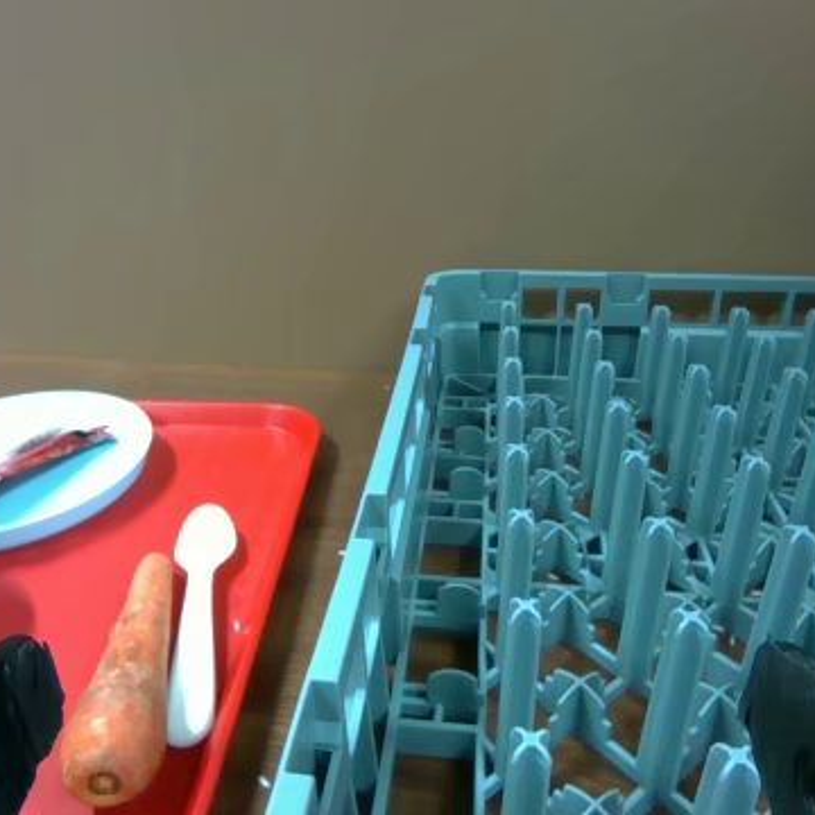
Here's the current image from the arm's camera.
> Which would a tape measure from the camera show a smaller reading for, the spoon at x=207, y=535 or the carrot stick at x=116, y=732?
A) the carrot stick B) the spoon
A) the carrot stick
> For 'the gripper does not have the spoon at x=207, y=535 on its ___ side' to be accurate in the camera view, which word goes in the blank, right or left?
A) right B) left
A) right
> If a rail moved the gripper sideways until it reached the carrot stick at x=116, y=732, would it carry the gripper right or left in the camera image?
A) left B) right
A) left
